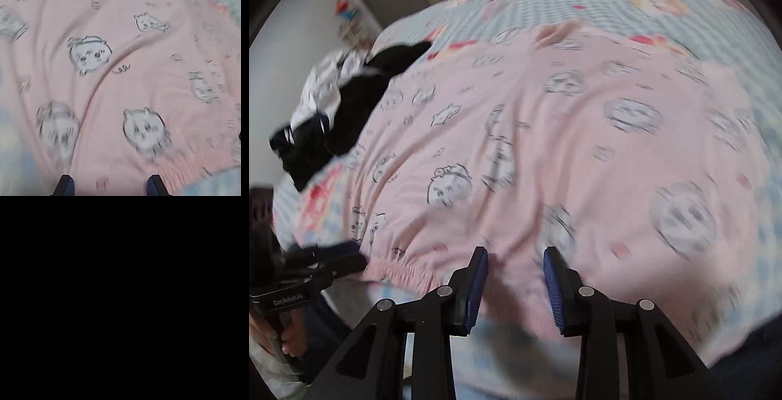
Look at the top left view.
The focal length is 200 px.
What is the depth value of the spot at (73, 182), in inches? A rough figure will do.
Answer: Approximately 4 in.
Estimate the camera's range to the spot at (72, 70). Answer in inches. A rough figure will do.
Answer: It's about 5 in away.
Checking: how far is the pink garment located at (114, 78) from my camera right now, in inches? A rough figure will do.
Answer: Estimated at 6 in.
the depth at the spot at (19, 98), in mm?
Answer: Somewhere near 113 mm.
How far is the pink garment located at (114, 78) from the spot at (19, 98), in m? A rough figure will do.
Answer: ~0.07 m
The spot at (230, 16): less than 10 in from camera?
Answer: No
